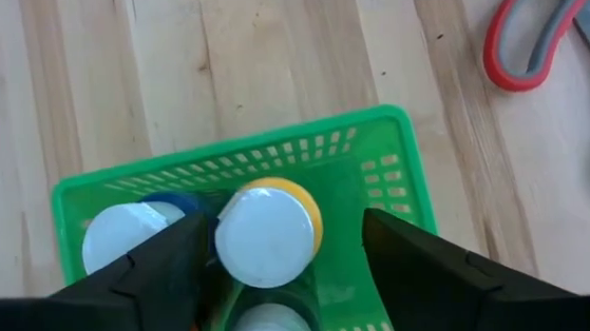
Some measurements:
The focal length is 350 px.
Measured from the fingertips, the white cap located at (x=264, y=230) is 1.8 cm away.
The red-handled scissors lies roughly 18.7 cm from the fingertips.
